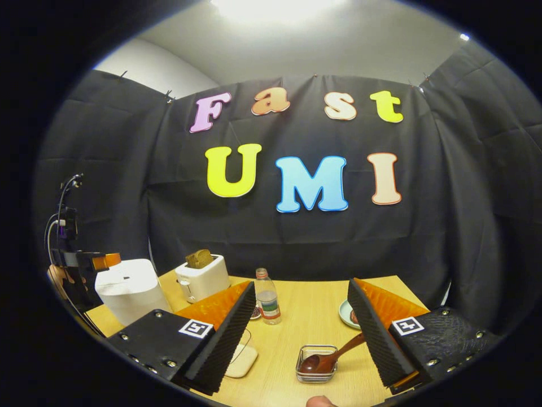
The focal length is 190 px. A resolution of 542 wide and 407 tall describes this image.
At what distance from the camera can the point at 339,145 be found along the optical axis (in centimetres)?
85.0

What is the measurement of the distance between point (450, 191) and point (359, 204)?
19.72 inches

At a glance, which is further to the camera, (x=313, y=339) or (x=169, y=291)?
(x=169, y=291)

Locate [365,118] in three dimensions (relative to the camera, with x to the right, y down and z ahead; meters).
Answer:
(0.501, -0.544, 0.817)

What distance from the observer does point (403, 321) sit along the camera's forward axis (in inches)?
2.07

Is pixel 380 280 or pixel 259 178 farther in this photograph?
pixel 259 178

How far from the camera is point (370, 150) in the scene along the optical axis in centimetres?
79.9

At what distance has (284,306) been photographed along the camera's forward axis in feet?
1.801

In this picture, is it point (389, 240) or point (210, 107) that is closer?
point (389, 240)

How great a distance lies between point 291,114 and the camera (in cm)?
93.1

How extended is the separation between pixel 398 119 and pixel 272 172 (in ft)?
2.658

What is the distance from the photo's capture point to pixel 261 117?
964mm

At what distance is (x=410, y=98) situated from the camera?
719 millimetres

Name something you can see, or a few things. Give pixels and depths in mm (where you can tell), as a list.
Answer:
- small wire basket [316, 365]
- table [305, 317]: 464 mm

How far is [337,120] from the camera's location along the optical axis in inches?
33.85

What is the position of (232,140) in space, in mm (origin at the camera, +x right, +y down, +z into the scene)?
(-231, -409, 987)

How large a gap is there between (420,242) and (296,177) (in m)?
0.745

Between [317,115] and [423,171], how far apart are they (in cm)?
67.8
